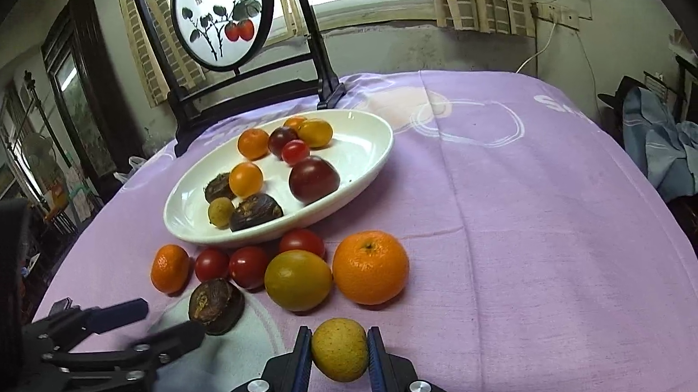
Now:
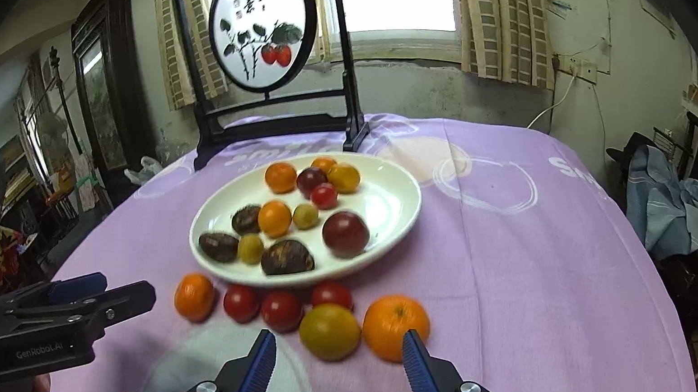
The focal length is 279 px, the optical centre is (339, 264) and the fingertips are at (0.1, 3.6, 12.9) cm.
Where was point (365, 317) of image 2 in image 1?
[334, 259]
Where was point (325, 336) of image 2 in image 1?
[290, 281]
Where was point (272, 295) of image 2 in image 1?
[239, 251]
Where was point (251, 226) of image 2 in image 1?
[224, 193]
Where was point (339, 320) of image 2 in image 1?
[305, 265]
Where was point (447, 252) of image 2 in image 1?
[428, 188]
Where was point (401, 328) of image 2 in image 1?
[371, 264]
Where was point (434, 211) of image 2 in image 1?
[412, 151]
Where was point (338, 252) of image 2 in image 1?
[306, 199]
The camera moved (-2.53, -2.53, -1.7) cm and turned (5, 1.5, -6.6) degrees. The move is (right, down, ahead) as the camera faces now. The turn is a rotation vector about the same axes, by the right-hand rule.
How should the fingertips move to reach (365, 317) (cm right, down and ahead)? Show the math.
In image 1: (334, 259)
Lens distortion: small
Corrected for the turn = (334, 259) rotated by (-5, -1.5, 6.6) degrees = (326, 282)
Disparity in x = 326 - 365 = -39 px
Pixels from centre = 326 - 339 = -13 px
Depth = (focal length × move right - pixels from centre × move ahead) / disparity = (279 × (-2.53) - (-13) × (-1.7)) / (-39) = (-705.87 - 22.1) / (-39) = -727.97 / (-39) = 18.7 cm
Right of the camera = (x - centre x) × depth / focal length = (365 - 339) × 18.7 / 279 = 1.7 cm
Down from the camera = (y - centre y) × depth / focal length = (317 - 264) × 18.7 / 279 = 3.6 cm
From the fingertips = (right, down, depth) - fingertips = (1.7, 3.6, 18.7) - (0.1, 3.6, 12.9) = (1.6, 0.0, 5.8) cm
Between the fingers? no
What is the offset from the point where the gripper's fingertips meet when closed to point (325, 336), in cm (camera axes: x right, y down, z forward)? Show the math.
In image 1: (290, 281)
Lens distortion: small
Corrected for the turn = (290, 281) rotated by (-5, -1.5, 6.6) degrees = (279, 299)
Disparity in x = 279 - 325 = -46 px
Pixels from centre = 279 - 339 = -60 px
Depth = (focal length × move right - pixels from centre × move ahead) / disparity = (279 × (-2.53) - (-60) × (-1.7)) / (-46) = (-705.87 - 102) / (-46) = -807.87 / (-46) = 17.6 cm
Right of the camera = (x - centre x) × depth / focal length = (325 - 339) × 17.6 / 279 = -0.9 cm
Down from the camera = (y - centre y) × depth / focal length = (336 - 264) × 17.6 / 279 = 4.5 cm
From the fingertips = (right, down, depth) - fingertips = (-0.9, 4.5, 17.6) - (0.1, 3.6, 12.9) = (-1.0, 0.9, 4.7) cm
Between the fingers? no
